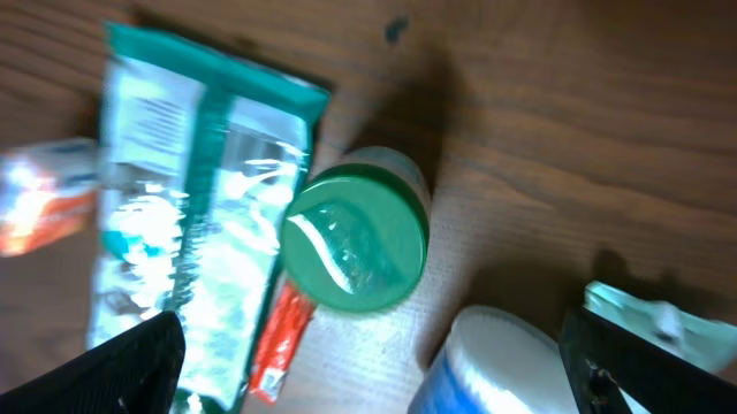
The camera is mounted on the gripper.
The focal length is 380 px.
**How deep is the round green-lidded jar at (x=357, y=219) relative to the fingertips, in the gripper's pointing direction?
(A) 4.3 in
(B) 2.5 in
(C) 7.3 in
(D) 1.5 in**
B

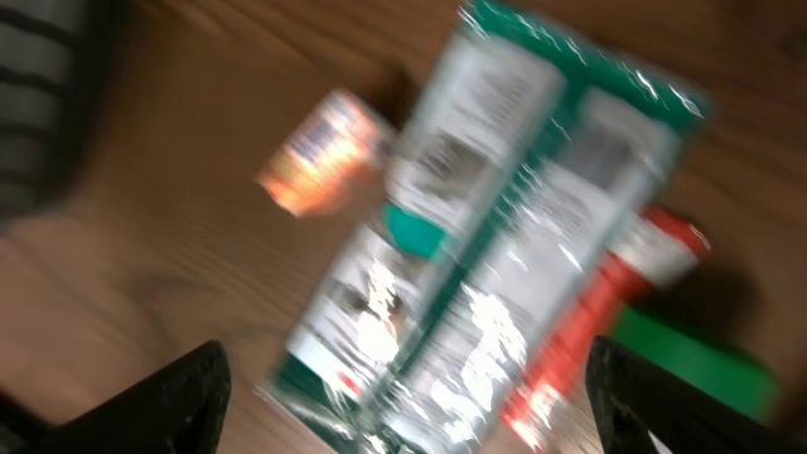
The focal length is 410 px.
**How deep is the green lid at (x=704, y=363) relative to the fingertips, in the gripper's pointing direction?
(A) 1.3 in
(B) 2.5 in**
B

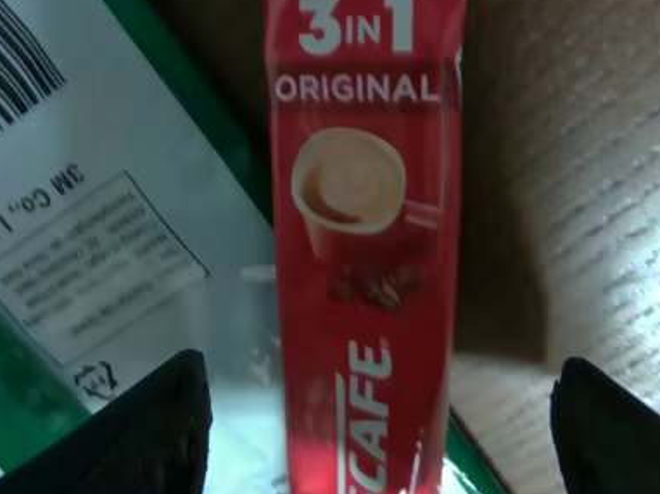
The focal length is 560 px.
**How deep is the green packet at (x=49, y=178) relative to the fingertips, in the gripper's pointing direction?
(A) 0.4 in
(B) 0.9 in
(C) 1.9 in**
A

